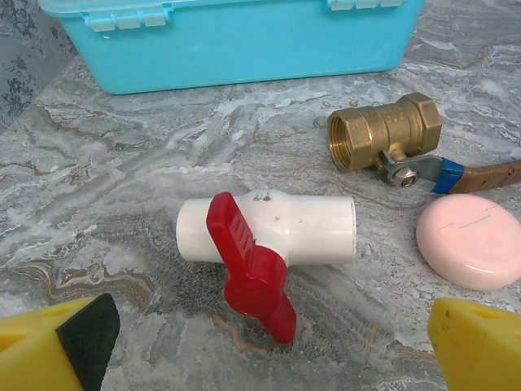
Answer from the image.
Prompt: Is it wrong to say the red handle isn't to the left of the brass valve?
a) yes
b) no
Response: a)

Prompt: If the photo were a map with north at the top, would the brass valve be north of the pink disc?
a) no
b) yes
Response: b)

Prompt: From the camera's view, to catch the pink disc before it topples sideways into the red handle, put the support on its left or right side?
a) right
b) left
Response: b)

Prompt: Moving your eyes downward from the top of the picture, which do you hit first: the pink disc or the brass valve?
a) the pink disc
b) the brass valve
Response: b)

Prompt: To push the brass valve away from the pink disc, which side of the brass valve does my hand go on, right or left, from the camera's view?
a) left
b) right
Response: b)

